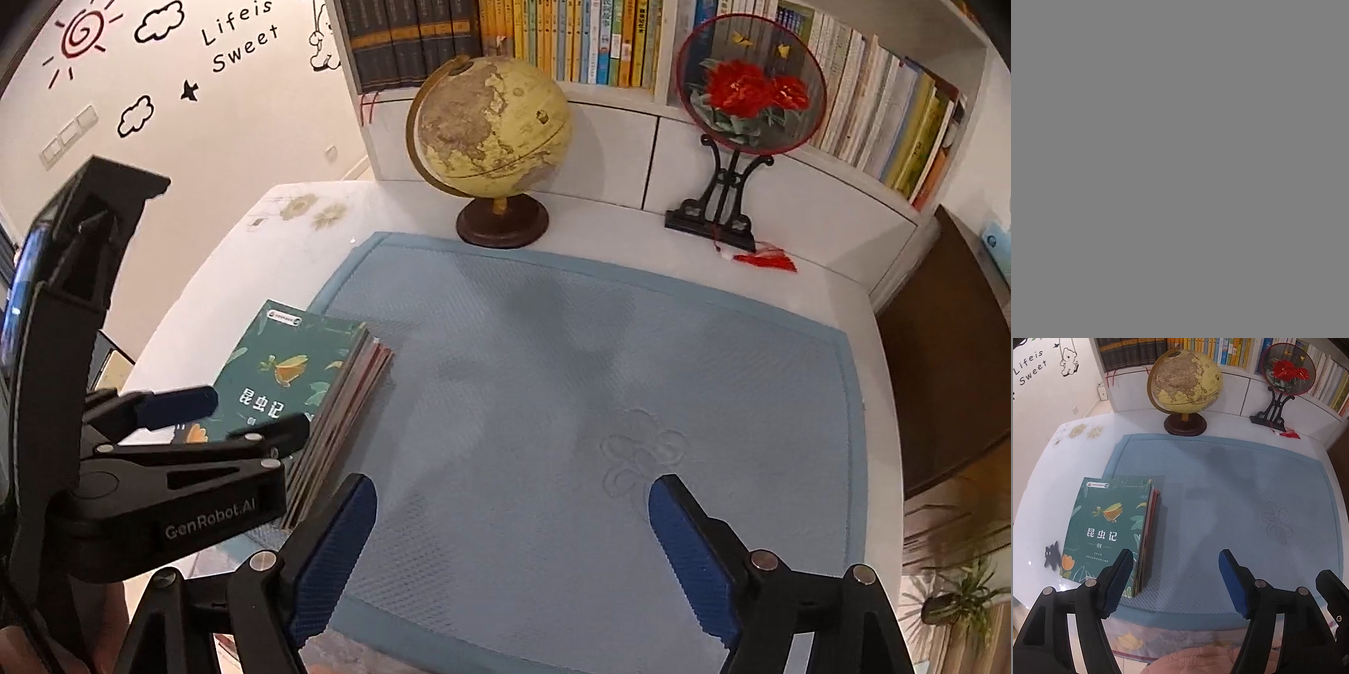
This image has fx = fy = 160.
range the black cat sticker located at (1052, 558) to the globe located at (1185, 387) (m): 0.506
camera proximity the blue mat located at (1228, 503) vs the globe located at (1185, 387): globe
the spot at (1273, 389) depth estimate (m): 0.333
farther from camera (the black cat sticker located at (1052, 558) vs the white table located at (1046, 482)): white table
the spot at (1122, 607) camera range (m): 0.255
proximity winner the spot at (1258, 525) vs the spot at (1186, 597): spot at (1186, 597)
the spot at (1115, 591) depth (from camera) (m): 0.073
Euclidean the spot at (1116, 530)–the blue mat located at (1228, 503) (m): 0.235
